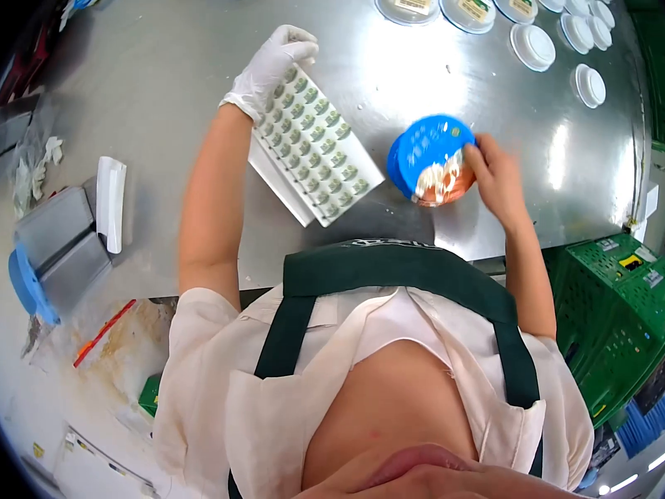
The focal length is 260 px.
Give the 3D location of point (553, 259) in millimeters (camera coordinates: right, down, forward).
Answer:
(631, 26, 532)

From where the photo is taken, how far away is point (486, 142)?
26.1 centimetres

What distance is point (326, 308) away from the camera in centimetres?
22.1

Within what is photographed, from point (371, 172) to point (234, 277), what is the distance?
0.22 m

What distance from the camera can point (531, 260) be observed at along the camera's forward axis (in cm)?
25.9

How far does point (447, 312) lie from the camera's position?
0.704 ft

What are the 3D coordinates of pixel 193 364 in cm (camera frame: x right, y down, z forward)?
(-11.4, 9.1, 16.9)

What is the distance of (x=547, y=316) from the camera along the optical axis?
0.841ft

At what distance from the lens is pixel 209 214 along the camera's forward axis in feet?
0.84

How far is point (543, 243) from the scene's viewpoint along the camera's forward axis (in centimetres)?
45.9

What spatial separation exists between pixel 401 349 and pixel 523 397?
0.389 feet

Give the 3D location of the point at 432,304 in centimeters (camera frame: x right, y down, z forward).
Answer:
(9.2, 5.1, 21.9)

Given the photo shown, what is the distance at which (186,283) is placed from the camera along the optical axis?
0.26m

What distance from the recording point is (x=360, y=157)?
0.28 meters
